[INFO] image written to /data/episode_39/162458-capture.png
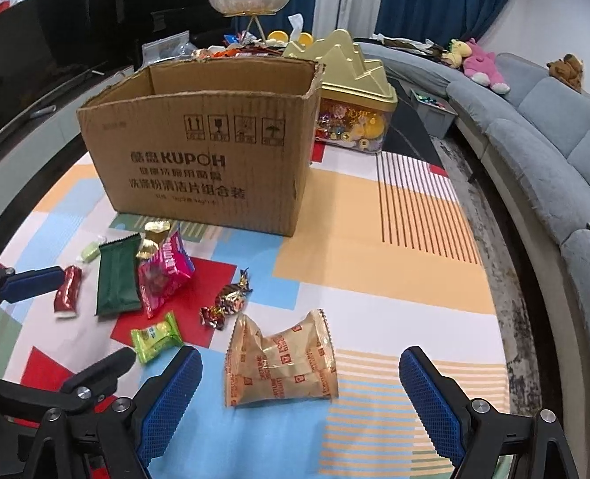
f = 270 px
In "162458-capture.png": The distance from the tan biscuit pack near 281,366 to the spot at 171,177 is twenty centimetres.
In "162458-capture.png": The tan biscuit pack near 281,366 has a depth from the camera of sixteen centimetres.
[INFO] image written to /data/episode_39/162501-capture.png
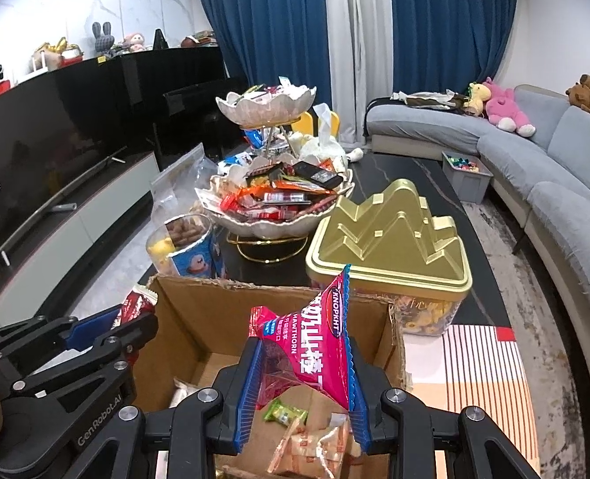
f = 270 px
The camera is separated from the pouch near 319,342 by ten centimetres.
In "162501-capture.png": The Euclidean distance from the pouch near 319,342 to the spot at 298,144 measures seventy-nine centimetres.
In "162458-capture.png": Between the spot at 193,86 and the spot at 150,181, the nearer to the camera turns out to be the spot at 150,181.
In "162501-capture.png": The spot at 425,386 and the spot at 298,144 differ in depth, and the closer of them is the spot at 425,386.
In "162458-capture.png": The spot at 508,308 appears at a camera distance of sixty-nine centimetres.
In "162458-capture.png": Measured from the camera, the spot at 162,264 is twenty centimetres away.
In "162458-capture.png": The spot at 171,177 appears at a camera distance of twenty-four centimetres.
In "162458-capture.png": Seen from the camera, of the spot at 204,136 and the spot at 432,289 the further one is the spot at 432,289.
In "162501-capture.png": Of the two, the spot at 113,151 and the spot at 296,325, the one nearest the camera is the spot at 296,325.
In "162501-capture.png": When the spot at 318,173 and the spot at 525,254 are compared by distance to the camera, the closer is the spot at 318,173.
